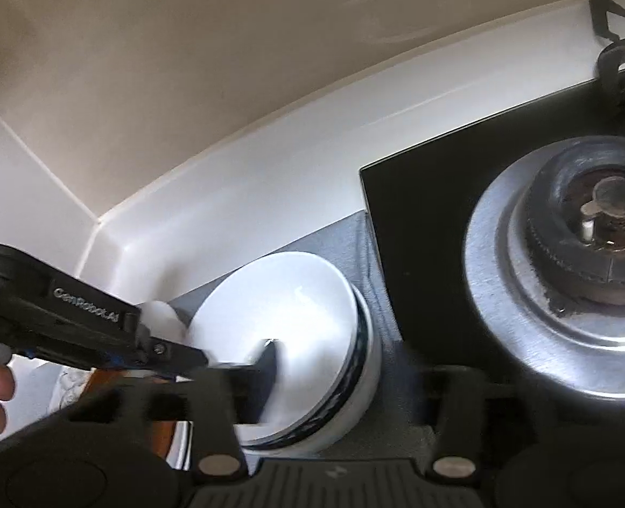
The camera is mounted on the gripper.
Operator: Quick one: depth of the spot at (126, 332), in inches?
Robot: 6.7
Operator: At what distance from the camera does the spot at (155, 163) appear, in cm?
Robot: 44.9
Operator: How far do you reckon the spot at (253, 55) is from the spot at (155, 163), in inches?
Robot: 7.0
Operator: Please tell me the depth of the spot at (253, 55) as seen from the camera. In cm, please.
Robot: 36.4
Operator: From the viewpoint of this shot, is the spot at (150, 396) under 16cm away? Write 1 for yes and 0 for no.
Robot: 1
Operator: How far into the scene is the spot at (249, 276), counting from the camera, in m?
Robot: 0.217
